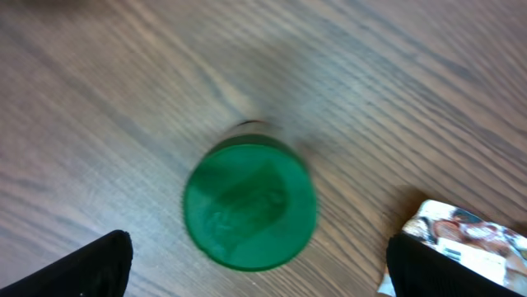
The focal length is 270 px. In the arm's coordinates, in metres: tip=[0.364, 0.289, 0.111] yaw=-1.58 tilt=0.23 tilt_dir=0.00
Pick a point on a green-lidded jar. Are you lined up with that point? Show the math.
Green-lidded jar: pixel (249, 196)
Going straight down, the gripper lands at: (261, 211)
Error right in the picture ~ -0.005 m
Error up in the picture ~ 0.007 m
Picture right, in the arm's axes = (cos(yaw), sin(yaw)) = (cos(-1.58), sin(-1.58)) = (-0.009, -1.000)
Picture up, in the arm's axes = (-sin(yaw), cos(yaw)) = (1.000, -0.009)
Move = error right * picture right + error up * picture up = -0.005 * (-0.009, -1.000) + 0.007 * (1.000, -0.009) = (0.007, 0.005) m
Goal = tip + move = (0.364, 0.289) + (0.007, 0.005) = (0.371, 0.294) m
Length of the move = sqrt(0.007**2 + 0.005**2) = 0.009 m
Lined up (within 0.02 m)? 0.009 < 0.02, so yes
